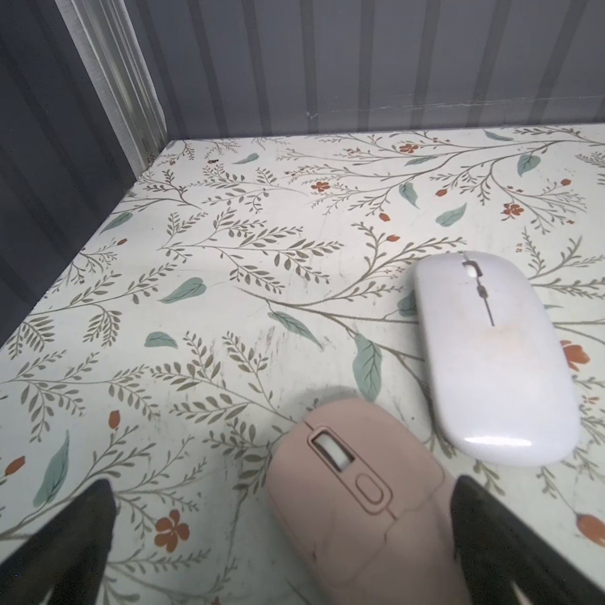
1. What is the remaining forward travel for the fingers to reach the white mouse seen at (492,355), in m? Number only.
0.060
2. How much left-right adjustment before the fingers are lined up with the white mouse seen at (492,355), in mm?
right: 93
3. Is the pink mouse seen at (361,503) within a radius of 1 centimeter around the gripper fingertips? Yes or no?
No
